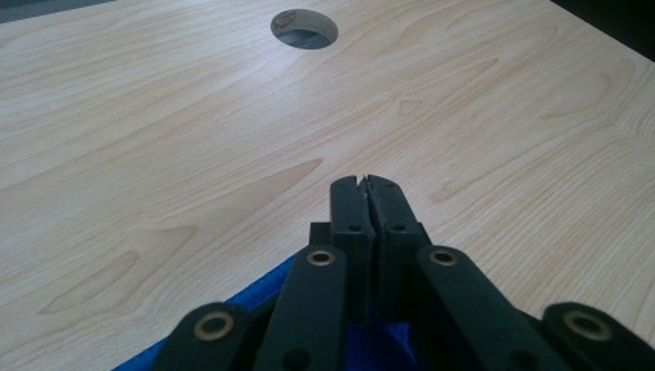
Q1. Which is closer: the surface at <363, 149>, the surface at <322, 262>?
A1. surface at <322, 262>

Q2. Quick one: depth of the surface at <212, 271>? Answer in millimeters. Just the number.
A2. 142

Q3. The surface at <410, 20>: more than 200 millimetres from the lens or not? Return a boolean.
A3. true

